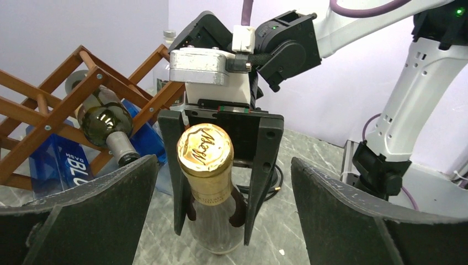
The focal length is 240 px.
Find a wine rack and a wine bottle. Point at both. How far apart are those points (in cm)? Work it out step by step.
Wine rack: at (46, 120), depth ≈ 33.6 cm
Wine bottle: at (102, 115), depth ≈ 35.8 cm
Gap in the image plane ≈ 7.0 cm
Depth gap = 35.8 − 33.6 = 2.2 cm
Distance = √(gap in the image plane² + depth gap²) = √(7.0² + 2.2²) = 7.3 cm
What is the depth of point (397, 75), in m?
0.629
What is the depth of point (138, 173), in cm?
12.0
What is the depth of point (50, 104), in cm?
42.6
